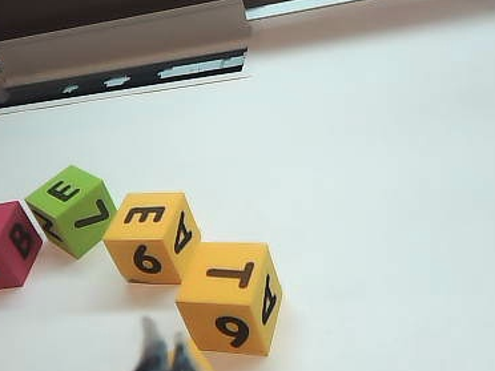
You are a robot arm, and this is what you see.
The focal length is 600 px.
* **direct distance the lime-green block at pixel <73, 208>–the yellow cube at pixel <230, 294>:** 0.18 m
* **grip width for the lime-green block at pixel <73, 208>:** 0.07 m
